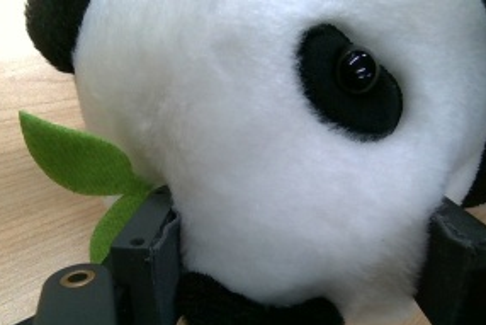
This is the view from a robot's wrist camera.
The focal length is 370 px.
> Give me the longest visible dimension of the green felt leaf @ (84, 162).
I make the green felt leaf @ (84, 162) about 0.03 meters.
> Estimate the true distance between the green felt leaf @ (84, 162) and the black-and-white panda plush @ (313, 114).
Just about 0.06 meters.
